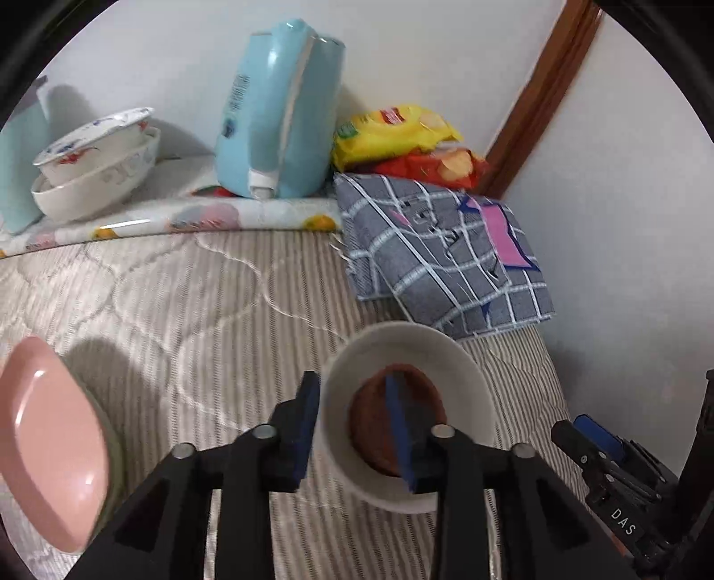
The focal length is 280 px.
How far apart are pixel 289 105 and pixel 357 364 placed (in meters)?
0.207

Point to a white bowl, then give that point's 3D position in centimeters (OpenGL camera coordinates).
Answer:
(464, 379), at (8.0, -5.0, -18.1)

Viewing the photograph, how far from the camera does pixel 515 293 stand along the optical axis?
0.965 feet

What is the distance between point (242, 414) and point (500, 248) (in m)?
0.323

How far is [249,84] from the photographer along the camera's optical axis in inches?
7.23

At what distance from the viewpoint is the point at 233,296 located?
0.222 m

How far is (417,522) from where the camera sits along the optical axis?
158 millimetres

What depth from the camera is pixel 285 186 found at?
27.2cm

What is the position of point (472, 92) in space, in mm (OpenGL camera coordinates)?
(211, 384, -333)

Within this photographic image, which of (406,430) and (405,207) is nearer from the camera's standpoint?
(406,430)

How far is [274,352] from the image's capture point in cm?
20.5

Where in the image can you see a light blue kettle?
[281,112]

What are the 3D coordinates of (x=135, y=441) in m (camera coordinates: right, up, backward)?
(-0.155, -0.094, -0.133)

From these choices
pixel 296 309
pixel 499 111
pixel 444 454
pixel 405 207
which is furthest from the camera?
pixel 499 111

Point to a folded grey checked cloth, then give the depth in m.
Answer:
[442, 254], 0.265 m

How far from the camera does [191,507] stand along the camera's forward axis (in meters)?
0.048

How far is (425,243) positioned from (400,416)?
0.202m

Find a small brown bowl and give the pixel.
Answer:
(420,393)

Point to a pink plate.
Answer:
(49,446)

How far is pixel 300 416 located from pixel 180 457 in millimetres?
44

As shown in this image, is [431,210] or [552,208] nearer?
[431,210]

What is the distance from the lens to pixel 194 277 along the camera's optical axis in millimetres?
218
